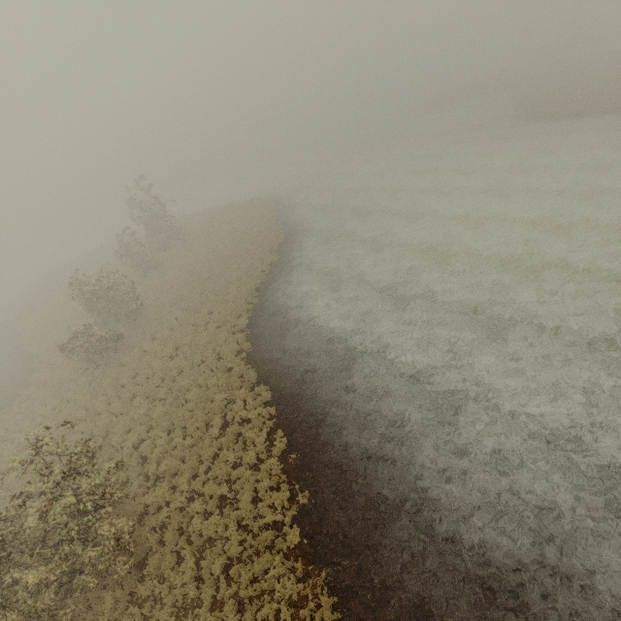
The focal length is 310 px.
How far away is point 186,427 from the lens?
1493cm

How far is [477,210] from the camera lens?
24906 millimetres

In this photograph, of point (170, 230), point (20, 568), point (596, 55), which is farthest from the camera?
point (596, 55)

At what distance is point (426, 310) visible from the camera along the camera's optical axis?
1719 cm

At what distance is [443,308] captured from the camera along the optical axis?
16969mm

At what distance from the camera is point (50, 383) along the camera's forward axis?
20.4m

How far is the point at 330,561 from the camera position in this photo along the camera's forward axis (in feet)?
30.8

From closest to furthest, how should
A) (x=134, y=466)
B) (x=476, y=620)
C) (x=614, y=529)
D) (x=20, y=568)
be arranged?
(x=476, y=620) < (x=614, y=529) < (x=20, y=568) < (x=134, y=466)

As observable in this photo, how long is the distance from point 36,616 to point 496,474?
1409 centimetres

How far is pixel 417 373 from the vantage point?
14.0 metres

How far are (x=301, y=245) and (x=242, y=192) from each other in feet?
90.2

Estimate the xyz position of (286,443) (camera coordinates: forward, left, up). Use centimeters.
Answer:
(1284, 98, -552)

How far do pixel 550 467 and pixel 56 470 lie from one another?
14782 millimetres

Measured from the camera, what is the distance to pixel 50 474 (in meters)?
8.55

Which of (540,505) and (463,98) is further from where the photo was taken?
(463,98)

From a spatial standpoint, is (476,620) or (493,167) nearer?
(476,620)

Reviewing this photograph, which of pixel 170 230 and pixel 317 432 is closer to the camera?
pixel 317 432

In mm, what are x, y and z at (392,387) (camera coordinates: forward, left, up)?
(13719, -3623, -3408)

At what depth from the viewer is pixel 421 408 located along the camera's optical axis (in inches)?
497

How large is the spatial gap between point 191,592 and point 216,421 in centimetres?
594

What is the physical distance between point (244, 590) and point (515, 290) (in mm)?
17650
